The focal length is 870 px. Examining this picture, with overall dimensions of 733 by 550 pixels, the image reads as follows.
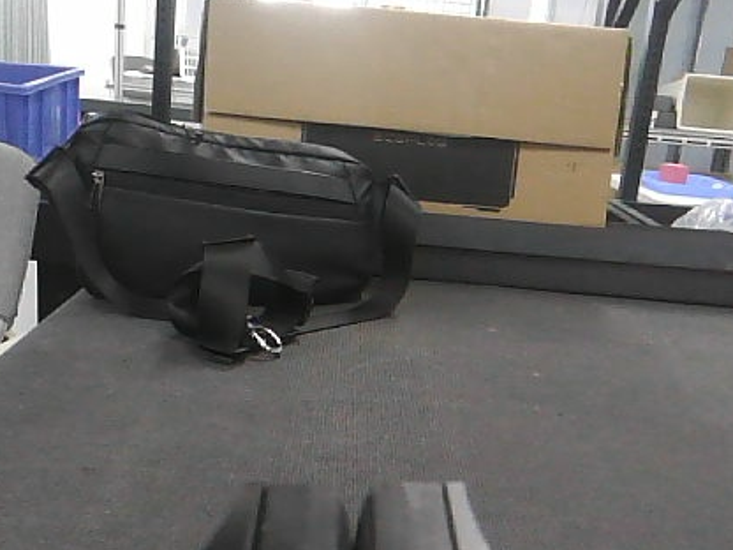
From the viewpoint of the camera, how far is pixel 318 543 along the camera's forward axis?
9.3 centimetres

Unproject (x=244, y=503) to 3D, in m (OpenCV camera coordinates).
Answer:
(-0.015, 0.027, 0.103)

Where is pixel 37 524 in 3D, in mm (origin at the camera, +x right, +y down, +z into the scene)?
(-166, 126, 434)

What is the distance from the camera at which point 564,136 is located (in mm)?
951

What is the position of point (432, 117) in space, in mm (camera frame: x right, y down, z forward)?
(71, -170, 943)

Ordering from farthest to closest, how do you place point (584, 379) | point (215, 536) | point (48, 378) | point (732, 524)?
point (584, 379)
point (48, 378)
point (732, 524)
point (215, 536)

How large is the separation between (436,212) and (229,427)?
0.451 metres

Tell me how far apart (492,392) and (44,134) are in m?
1.197

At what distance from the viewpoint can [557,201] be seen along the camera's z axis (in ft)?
3.173

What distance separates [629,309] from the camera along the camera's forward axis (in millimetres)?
922

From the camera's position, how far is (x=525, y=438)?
1.914 ft

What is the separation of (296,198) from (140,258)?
0.155 metres

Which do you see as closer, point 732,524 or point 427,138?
point 732,524

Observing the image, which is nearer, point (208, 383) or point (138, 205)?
point (208, 383)

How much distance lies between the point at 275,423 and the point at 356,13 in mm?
527

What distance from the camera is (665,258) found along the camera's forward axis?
95.5 centimetres

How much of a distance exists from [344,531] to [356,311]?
71.4 cm

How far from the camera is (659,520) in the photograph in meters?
0.492

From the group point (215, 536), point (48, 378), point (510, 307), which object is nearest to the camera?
point (215, 536)

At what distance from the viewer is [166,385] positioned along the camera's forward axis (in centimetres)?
62.4

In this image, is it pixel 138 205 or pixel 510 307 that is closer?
pixel 138 205

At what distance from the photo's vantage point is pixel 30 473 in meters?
0.483

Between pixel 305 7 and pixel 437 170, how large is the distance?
22.3cm
